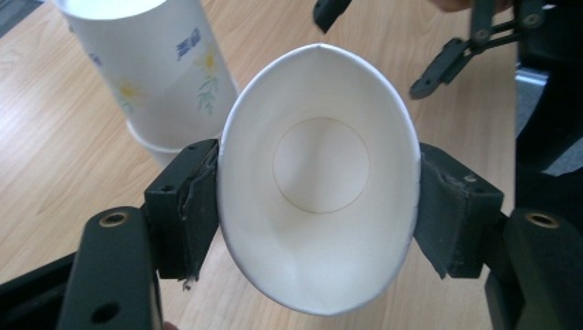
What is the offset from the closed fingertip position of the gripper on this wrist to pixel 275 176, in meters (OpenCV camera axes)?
(-0.017, -0.002, 0.018)

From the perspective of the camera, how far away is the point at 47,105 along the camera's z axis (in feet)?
1.04

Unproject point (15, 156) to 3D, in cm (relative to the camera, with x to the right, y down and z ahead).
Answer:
(-26.8, -0.9, 28.8)

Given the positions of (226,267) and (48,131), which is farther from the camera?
(48,131)

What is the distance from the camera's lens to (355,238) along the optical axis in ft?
0.35

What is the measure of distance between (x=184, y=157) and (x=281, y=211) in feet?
0.17

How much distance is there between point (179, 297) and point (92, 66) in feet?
0.94

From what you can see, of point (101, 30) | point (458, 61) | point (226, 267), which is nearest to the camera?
point (101, 30)

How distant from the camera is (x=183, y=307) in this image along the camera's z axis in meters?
0.22

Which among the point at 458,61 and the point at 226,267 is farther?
the point at 226,267

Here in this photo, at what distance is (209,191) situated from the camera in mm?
90

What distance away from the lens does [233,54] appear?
1.147 ft

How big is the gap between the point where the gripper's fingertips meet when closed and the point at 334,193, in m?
0.02

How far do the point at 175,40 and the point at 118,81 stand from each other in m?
0.03

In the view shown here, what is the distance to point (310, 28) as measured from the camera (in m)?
0.37

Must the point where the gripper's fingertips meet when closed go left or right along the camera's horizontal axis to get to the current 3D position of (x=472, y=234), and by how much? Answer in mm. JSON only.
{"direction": "right", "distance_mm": 34}

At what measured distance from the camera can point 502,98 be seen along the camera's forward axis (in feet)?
1.03

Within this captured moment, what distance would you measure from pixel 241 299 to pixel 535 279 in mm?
207

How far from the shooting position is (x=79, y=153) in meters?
0.29

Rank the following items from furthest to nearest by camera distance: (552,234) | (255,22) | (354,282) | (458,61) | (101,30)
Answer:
(255,22), (458,61), (101,30), (354,282), (552,234)

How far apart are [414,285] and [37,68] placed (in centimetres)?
45.5

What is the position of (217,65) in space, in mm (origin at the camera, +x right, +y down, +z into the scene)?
(-39, -52, 156)

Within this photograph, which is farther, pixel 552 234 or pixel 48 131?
pixel 48 131

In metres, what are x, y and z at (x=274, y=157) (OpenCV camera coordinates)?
(-0.007, -0.003, 0.126)

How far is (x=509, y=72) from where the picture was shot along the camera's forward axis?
1.089 feet

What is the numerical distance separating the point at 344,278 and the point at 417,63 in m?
0.31

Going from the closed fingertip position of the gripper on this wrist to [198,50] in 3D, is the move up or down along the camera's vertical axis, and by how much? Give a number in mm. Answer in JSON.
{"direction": "up", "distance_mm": 61}
